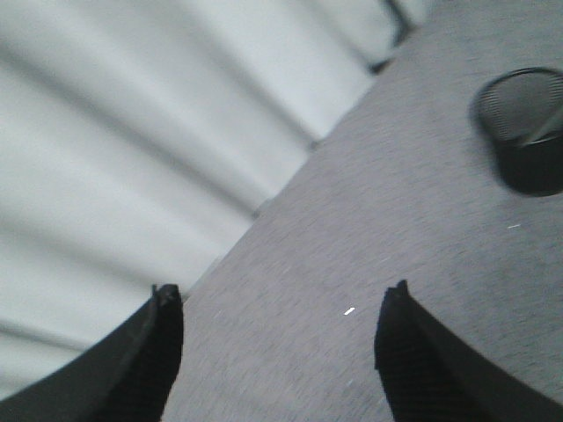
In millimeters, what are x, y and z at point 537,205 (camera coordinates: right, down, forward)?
(254, 12, 437)

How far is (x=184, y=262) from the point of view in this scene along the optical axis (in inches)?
23.87

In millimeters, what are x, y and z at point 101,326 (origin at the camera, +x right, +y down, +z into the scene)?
(-226, 167, 547)

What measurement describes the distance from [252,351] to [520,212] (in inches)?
13.05

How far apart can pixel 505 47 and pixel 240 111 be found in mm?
349

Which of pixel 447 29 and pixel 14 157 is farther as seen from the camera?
pixel 447 29

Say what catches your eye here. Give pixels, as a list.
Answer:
- bucket (528, 132)

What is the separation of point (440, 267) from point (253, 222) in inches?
10.51

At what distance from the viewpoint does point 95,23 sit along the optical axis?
393mm

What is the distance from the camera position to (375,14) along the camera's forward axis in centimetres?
62.9

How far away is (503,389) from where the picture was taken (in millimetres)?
71

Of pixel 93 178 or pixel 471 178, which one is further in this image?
pixel 471 178

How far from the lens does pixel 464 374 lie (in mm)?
75

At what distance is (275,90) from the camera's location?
0.559 metres

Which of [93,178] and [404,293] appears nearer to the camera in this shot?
[404,293]

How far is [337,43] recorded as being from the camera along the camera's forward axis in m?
0.566

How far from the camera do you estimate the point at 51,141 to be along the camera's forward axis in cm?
40.6

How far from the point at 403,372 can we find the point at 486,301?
0.369m
